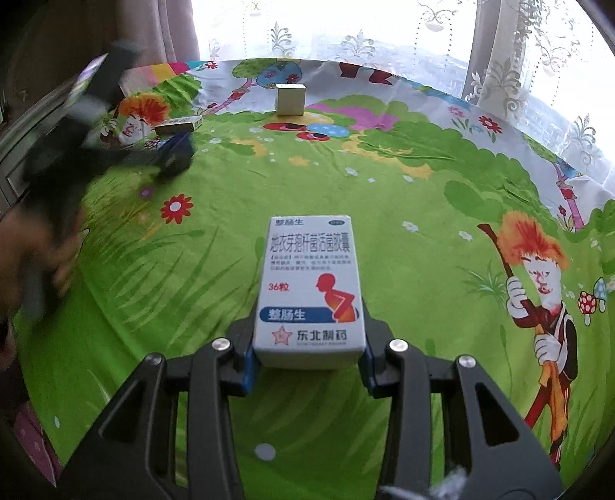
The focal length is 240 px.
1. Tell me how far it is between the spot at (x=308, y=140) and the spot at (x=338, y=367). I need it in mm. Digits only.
237
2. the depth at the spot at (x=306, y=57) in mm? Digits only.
374
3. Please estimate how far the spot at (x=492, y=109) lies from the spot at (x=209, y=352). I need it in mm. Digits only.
470
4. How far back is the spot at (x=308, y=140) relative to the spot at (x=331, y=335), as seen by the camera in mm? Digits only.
177
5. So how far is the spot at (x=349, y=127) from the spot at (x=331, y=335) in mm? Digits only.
277
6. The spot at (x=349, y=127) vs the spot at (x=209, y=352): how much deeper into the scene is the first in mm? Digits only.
211
